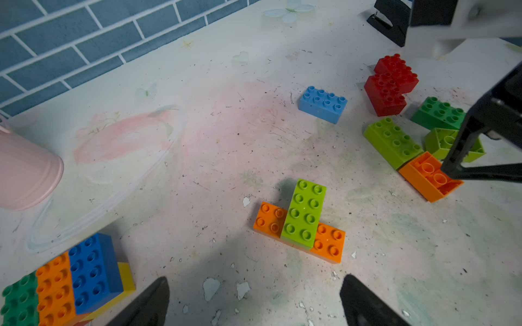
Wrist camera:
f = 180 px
Which would a tape measure from the camera show a bigger reading for, the finished block @ (319, 103) or the lime brick @ (301, 222)?
The finished block.
Suppose a depth sensor read the lime brick @ (301, 222) as exactly as far away as the finished block @ (319, 103), and the reading for the finished block @ (319, 103) was accurate. Was the reading for the lime brick @ (301, 222) too low or too high?
Too high.
